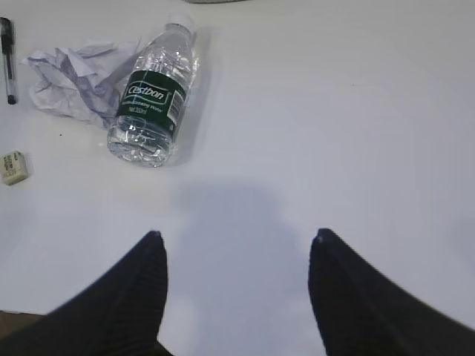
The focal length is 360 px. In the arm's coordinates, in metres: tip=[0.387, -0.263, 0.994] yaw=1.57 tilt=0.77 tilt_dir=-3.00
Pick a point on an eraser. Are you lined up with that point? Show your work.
Eraser: at (13, 167)
Where the gripper would land if it went straight down: (266, 271)
Gap right in the image: about -0.264 m
Gap up in the image: about 0.113 m
Image right, in the arm's axes = (cos(yaw), sin(yaw)) = (cos(1.57), sin(1.57)) = (0.001, 1.000)
Image up, in the arm's axes = (-sin(yaw), cos(yaw)) = (-1.000, 0.001)
Move = gap right * image right + gap up * image up = -0.264 * (0.001, 1.000) + 0.113 * (-1.000, 0.001) = (-0.113, -0.264) m
New position = tip + move = (0.387, -0.263) + (-0.113, -0.264) = (0.274, -0.527) m
Length of the move = sqrt((-0.113)^2 + (-0.264)^2) = 0.287 m
Lined up (within 0.02 m)? 0.287 >= 0.02, so no
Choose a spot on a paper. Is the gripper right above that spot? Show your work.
Paper: at (70, 78)
Where the gripper would land if it went straight down: (266, 271)
Gap right in the image: about -0.171 m
Gap up in the image: about 0.174 m
Image right, in the arm's axes = (cos(yaw), sin(yaw)) = (cos(1.57), sin(1.57)) = (0.001, 1.000)
Image up, in the arm's axes = (-sin(yaw), cos(yaw)) = (-1.000, 0.001)
Move = gap right * image right + gap up * image up = -0.171 * (0.001, 1.000) + 0.174 * (-1.000, 0.001) = (-0.174, -0.171) m
New position = tip + move = (0.387, -0.263) + (-0.174, -0.171) = (0.213, -0.434) m
Length of the move = sqrt((-0.174)^2 + (-0.171)^2) = 0.244 m
Lined up (within 0.02 m)? 0.244 >= 0.02, so no
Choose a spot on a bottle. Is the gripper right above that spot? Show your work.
Bottle: at (152, 93)
Where the gripper would land if it went straight down: (266, 271)
Gap right in the image: about -0.100 m
Gap up in the image: about 0.164 m
Image right, in the arm's axes = (cos(yaw), sin(yaw)) = (cos(1.57), sin(1.57)) = (0.001, 1.000)
Image up, in the arm's axes = (-sin(yaw), cos(yaw)) = (-1.000, 0.001)
Move = gap right * image right + gap up * image up = -0.100 * (0.001, 1.000) + 0.164 * (-1.000, 0.001) = (-0.164, -0.100) m
New position = tip + move = (0.387, -0.263) + (-0.164, -0.100) = (0.223, -0.363) m
Length of the move = sqrt((-0.164)^2 + (-0.100)^2) = 0.192 m
Lined up (within 0.02 m)? 0.192 >= 0.02, so no
